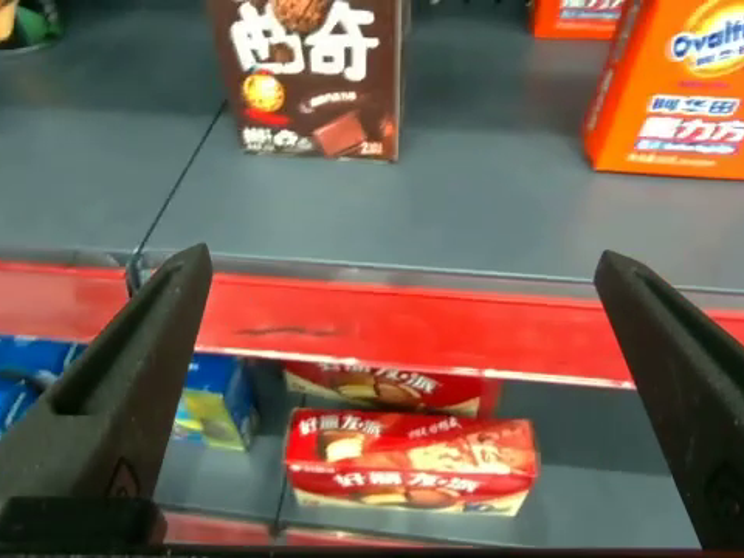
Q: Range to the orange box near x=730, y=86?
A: 22.8 centimeters.
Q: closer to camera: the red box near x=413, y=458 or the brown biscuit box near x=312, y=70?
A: The brown biscuit box.
